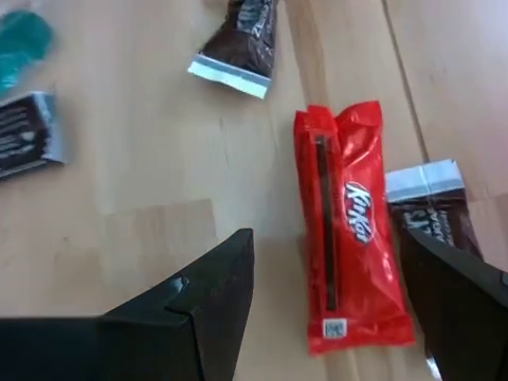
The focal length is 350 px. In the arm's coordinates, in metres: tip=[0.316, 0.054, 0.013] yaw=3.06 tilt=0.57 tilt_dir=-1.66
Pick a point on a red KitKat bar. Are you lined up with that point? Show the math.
Red KitKat bar: pixel (350, 221)
Going straight down, the gripper lands at: (333, 247)
Gap right in the image: about 0.006 m
Gap up in the image: about 0.010 m
Image right, in the arm's axes = (cos(yaw), sin(yaw)) = (cos(3.06), sin(3.06)) = (-0.997, 0.082)
Image up, in the arm's axes = (-sin(yaw), cos(yaw)) = (-0.082, -0.997)
Move = gap right * image right + gap up * image up = 0.006 * (-0.997, 0.082) + 0.010 * (-0.082, -0.997) = (-0.007, -0.009) m
Goal = tip + move = (0.316, 0.054) + (-0.007, -0.009) = (0.309, 0.045) m
Distance to move = sqrt((-0.007)^2 + (-0.009)^2) = 0.011 m
Lined up (within 0.02 m)? 0.011 < 0.02, so yes
